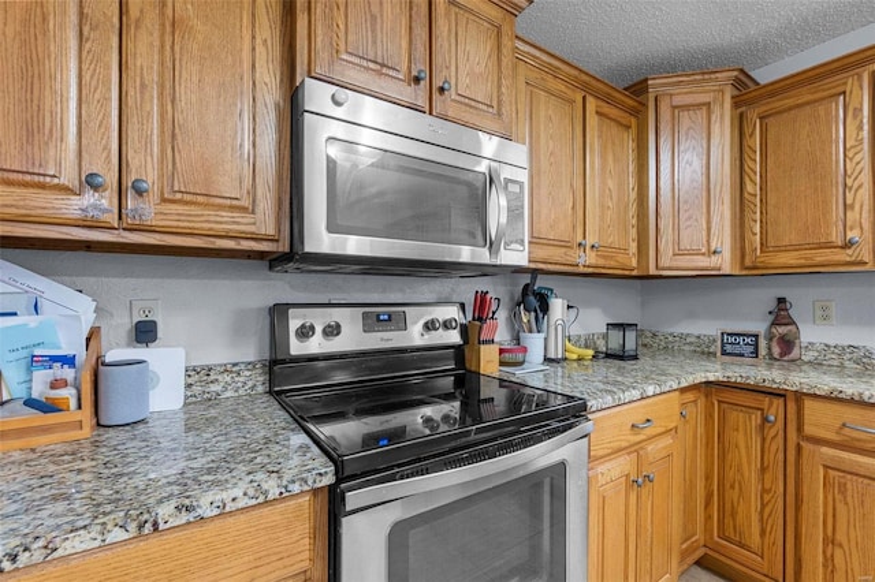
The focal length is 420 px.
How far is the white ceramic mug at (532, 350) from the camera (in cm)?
185.4
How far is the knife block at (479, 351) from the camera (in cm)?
166.8
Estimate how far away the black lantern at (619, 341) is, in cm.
208.6
